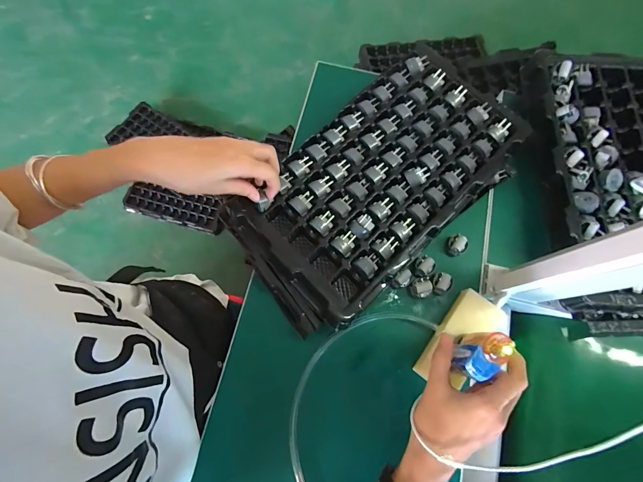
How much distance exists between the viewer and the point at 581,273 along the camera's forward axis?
29.4 centimetres

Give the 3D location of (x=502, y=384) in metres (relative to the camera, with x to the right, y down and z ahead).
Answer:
(0.173, 0.136, 0.315)

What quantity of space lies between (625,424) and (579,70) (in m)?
0.474

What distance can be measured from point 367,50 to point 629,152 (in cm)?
72.0

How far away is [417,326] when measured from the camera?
1.359ft

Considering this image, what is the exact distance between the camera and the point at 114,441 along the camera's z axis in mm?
226

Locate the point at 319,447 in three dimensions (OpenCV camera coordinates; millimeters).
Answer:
(-3, 244, 391)

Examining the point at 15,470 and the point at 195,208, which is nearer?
the point at 15,470

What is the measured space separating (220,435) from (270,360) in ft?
0.318

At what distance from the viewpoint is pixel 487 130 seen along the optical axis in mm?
439

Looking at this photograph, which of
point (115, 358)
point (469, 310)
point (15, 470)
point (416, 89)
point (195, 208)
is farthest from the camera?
point (195, 208)

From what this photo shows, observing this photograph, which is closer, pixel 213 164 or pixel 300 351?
pixel 213 164

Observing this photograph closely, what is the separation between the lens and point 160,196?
4.079 ft

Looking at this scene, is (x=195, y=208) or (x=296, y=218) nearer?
(x=296, y=218)

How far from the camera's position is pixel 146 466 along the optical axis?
25.7cm

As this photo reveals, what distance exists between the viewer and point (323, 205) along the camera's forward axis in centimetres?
40.8

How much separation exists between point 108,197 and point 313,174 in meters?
1.128

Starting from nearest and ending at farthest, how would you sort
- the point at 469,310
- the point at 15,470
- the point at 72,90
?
the point at 15,470 → the point at 469,310 → the point at 72,90

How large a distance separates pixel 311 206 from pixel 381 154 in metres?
0.116

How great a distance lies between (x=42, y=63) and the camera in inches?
56.39

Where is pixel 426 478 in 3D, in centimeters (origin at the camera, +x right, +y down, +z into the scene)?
(9.7, 22.0, 30.7)

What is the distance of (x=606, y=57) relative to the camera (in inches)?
18.39

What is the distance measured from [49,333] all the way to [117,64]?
5.410 ft
